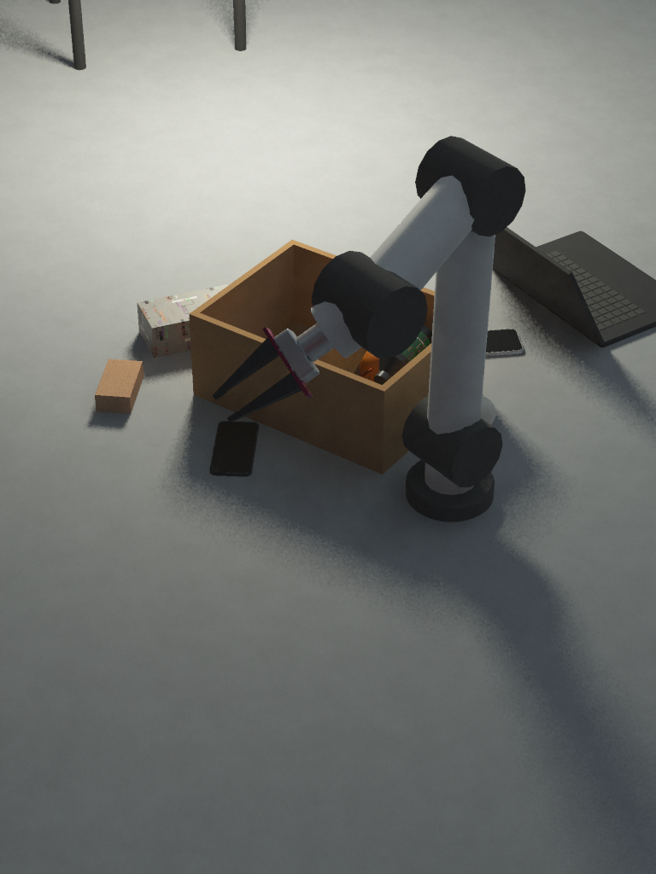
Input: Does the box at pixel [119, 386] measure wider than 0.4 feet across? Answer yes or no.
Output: no
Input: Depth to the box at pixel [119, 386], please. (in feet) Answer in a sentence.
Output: As far as I can tell, the box at pixel [119, 386] is 10.9 feet from the camera.
